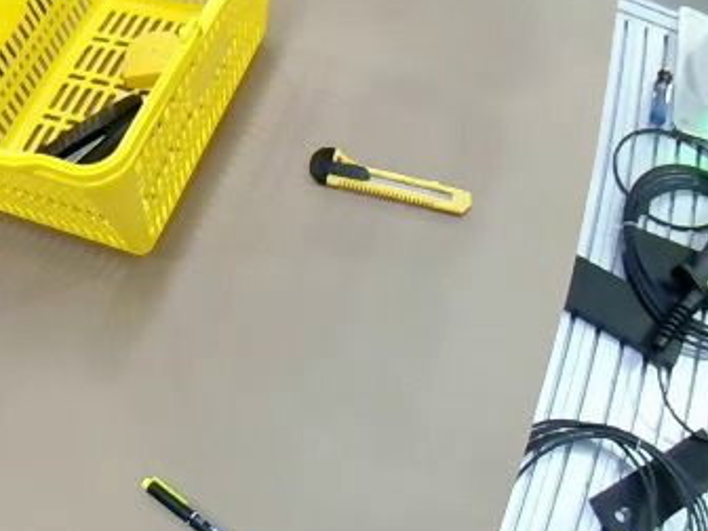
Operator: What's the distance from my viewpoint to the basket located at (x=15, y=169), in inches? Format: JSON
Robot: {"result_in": 18.5}
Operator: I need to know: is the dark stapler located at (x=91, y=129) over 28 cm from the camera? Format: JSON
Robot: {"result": true}
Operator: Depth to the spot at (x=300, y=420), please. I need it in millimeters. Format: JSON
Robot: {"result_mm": 585}
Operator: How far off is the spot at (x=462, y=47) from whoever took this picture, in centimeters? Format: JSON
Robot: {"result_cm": 76.0}
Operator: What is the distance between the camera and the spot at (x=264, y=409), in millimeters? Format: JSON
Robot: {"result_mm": 587}
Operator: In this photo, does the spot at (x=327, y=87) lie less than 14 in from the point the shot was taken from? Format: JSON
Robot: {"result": false}
